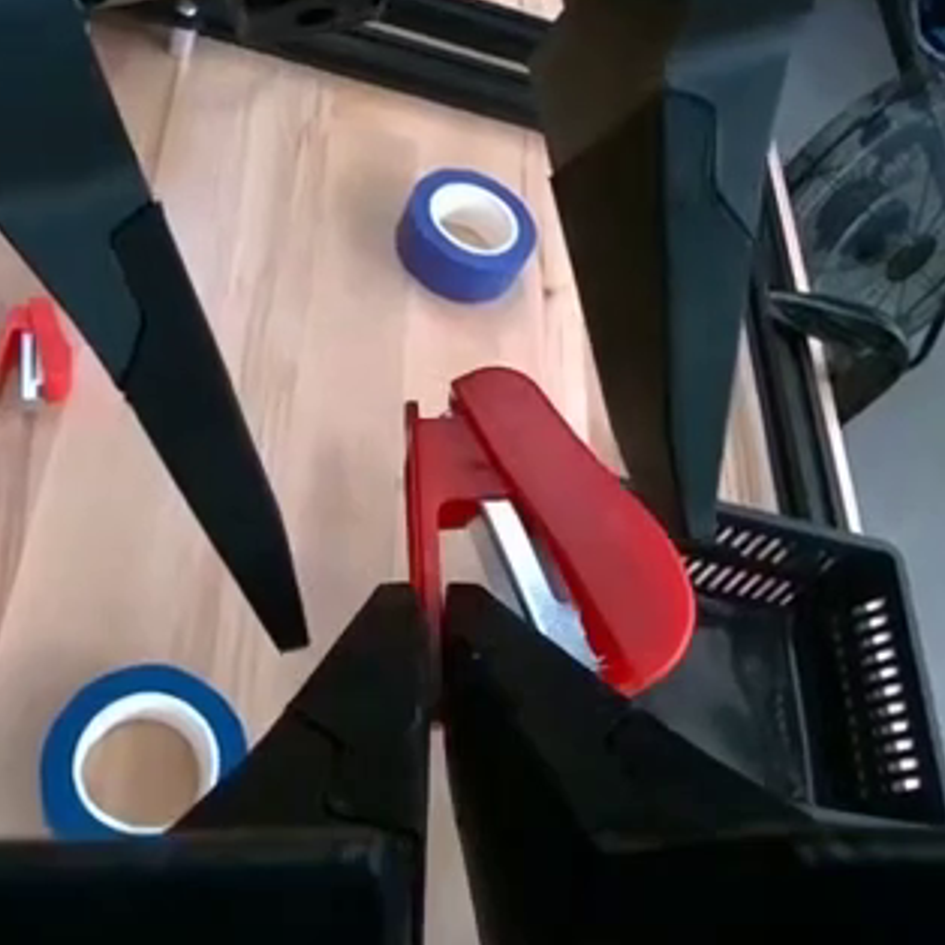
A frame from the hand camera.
How broad is the blue tape roll seen at x=467, y=230? 2.3 inches
Length of the straight line joining the blue tape roll seen at x=467, y=230 and the black basket seen at x=796, y=696? 9.9 inches
